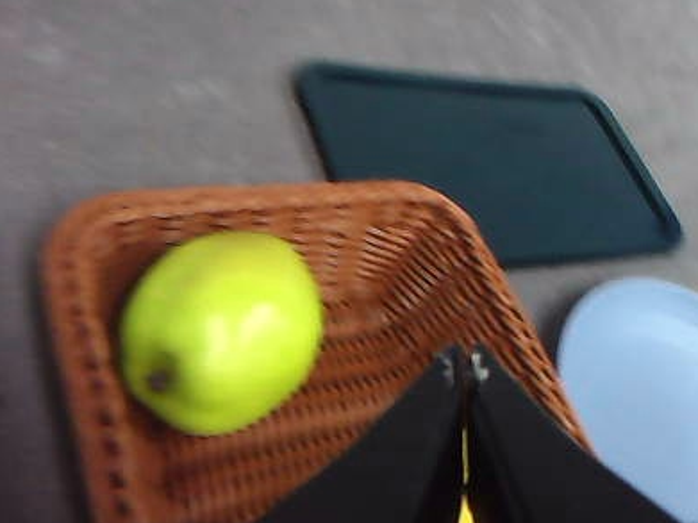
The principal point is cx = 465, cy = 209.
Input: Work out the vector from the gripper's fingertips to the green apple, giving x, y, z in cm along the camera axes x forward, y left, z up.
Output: (15.5, 8.5, -1.2)
